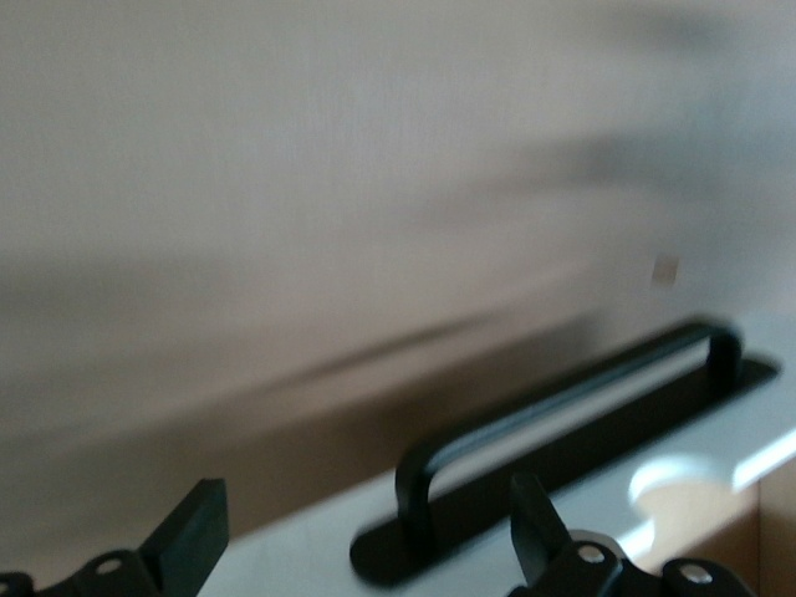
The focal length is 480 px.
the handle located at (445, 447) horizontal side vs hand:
right
